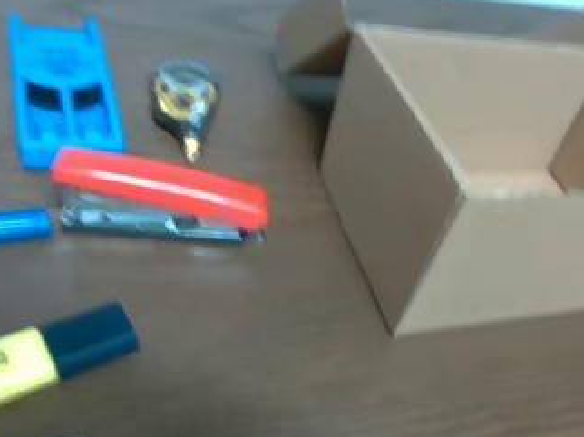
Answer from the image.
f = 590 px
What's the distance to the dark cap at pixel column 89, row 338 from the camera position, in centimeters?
~24 cm
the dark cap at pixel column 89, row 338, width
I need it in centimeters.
~2 cm
